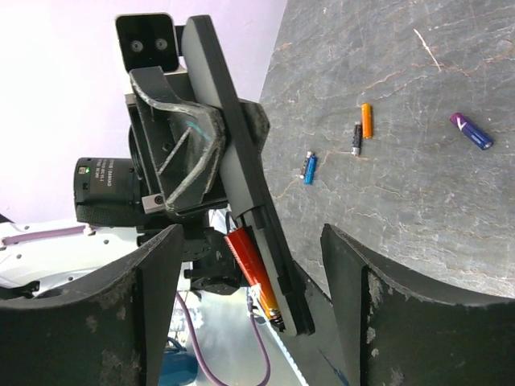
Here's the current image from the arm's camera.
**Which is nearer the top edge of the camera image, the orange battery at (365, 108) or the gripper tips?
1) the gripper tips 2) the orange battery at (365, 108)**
2

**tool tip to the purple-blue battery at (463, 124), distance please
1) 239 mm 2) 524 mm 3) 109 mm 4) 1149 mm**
1

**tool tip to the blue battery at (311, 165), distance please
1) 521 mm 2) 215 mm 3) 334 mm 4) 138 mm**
3

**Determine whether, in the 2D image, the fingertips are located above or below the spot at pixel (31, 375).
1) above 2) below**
1

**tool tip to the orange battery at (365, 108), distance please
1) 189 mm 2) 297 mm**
2

